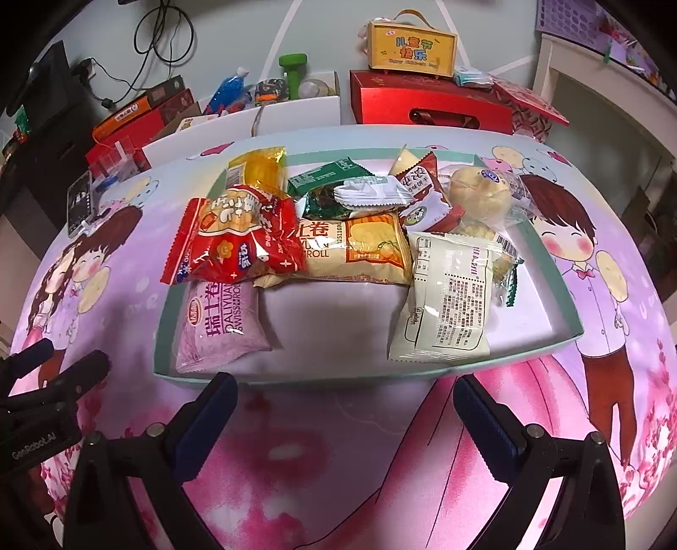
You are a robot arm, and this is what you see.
how far apart the orange roll pack at (359, 250) and the yellow pack at (258, 169)
Give it in centimeters. Round it. Don't use digits.
=> thirteen centimetres
The red bag at (236, 237): more than 22 centimetres from the lens or not? Return a boolean.
=> false
I'd like the distance from the camera to the shallow teal-rimmed tray at (160, 334). Give it in centimeters. Round it. Don't use digits.
=> fifteen centimetres
What is the true 3D distance from the white pack at (444, 305) to the purple Swiss roll pack at (219, 325), in centimeters? Round it. Don't use digits.
=> thirteen centimetres
Which object lies further away from the lens, the yellow pack at (258, 169) or the purple Swiss roll pack at (219, 325)?
=> the yellow pack
Quick check: how far is the red bag at (236, 237) from the shallow teal-rimmed tray at (160, 334), in centimeters? Round it. Don't use digits.
=> nine centimetres
